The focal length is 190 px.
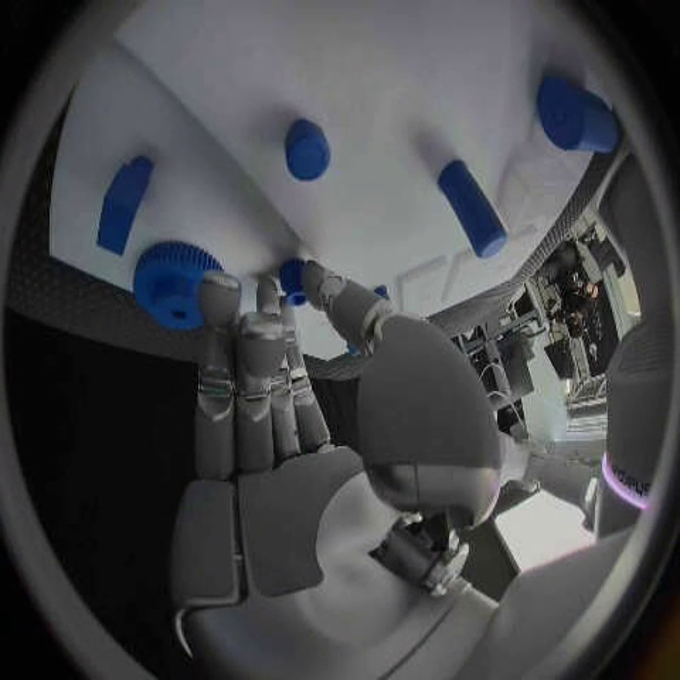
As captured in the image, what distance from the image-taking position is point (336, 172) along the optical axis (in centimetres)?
6.7

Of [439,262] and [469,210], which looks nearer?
[469,210]

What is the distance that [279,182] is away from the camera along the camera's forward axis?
0.065 m

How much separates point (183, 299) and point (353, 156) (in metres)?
0.104

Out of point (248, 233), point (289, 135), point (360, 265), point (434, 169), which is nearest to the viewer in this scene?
point (289, 135)

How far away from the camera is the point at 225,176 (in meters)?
0.063

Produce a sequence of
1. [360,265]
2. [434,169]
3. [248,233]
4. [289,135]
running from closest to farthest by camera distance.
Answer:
[289,135], [434,169], [248,233], [360,265]

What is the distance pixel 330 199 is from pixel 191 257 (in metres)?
0.078

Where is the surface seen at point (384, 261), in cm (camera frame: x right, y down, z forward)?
(4.0, -4.9, 14.4)

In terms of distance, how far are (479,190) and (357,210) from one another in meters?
0.060

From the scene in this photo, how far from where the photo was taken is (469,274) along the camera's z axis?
197 millimetres

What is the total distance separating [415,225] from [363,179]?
5.5 centimetres

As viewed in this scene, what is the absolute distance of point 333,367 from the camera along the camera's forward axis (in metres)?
0.492

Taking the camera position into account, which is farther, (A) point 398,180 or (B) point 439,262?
(B) point 439,262

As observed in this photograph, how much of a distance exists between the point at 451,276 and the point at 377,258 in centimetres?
11.4

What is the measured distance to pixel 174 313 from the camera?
0.094m

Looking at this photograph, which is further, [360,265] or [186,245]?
[360,265]

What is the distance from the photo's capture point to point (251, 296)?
0.472ft

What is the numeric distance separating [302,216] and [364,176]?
0.105ft

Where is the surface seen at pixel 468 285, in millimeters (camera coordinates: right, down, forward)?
(194, -62, 233)

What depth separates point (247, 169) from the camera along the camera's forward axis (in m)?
0.056

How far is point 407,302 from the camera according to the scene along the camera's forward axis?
21.2 centimetres

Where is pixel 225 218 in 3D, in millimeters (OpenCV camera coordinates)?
(-55, -49, 81)
